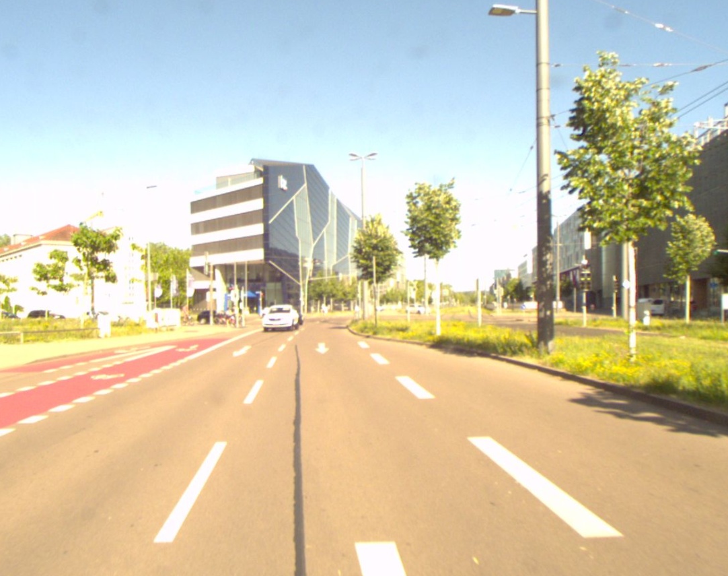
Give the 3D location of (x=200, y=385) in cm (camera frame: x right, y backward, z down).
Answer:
(-363, -1302, 214)

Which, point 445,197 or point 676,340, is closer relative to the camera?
point 445,197

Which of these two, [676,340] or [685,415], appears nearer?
[685,415]

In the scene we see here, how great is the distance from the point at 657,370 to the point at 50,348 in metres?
21.4

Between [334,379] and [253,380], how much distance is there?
183cm

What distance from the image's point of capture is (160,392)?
12.2 meters

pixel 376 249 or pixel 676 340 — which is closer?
pixel 676 340

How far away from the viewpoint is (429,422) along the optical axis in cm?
870

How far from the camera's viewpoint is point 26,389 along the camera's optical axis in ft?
42.8

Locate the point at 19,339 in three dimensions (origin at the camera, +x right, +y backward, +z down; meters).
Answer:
(-15.30, -25.56, 2.27)

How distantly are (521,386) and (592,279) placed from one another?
3011 cm

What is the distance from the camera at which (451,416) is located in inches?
363

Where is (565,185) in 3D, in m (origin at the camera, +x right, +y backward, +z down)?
(3.91, -12.75, -2.01)

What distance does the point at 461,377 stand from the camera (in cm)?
1349

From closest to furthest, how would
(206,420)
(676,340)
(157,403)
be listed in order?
(206,420) < (157,403) < (676,340)

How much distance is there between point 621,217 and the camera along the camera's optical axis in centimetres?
1200

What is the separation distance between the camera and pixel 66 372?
16223 millimetres

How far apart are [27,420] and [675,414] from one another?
941cm

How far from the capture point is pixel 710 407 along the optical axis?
8644 mm

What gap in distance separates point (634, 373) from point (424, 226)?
1294cm

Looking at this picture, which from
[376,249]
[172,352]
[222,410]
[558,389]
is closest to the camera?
[222,410]

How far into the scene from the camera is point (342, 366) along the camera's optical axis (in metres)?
16.6

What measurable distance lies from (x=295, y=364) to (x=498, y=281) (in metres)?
63.5
